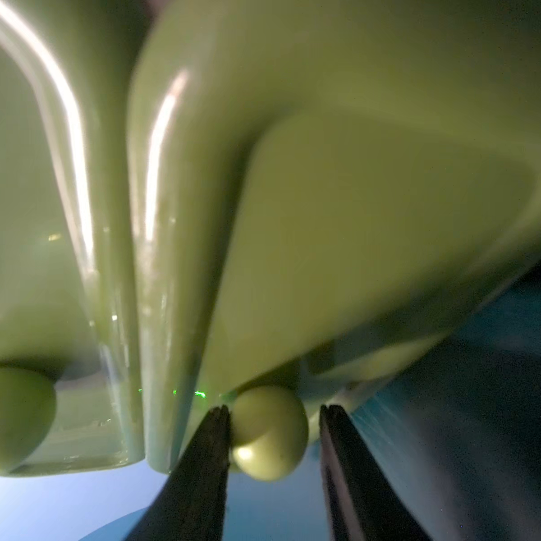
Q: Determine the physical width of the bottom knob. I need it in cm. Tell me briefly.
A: About 2.0 cm.
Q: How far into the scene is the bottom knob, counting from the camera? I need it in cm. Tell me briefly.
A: Roughly 7.6 cm.
